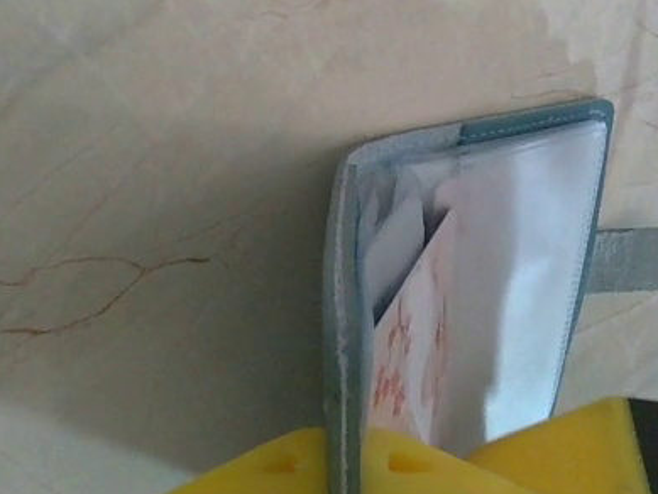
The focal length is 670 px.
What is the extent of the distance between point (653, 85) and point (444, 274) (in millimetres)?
94

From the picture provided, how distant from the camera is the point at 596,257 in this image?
0.666 ft

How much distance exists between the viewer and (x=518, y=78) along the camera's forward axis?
15.1 centimetres

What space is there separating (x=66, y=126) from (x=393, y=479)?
6.4 centimetres

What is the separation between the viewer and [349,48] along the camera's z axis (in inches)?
4.66

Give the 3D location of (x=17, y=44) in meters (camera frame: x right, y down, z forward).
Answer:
(-0.041, -0.026, 0.085)

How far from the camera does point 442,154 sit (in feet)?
0.467

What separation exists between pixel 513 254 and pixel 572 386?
84mm

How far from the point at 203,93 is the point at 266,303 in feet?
0.142

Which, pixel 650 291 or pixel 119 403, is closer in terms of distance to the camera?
pixel 119 403

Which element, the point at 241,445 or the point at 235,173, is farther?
the point at 241,445

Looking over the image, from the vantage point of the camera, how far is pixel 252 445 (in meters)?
0.141

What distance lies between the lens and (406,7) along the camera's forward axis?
4.84 inches

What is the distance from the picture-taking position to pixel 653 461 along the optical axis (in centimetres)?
13.4

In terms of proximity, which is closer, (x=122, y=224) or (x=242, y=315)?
(x=122, y=224)

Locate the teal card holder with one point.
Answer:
(476, 132)

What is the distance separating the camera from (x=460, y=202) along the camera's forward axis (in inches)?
5.98

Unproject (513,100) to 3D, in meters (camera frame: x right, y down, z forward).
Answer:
(0.043, -0.034, 0.153)
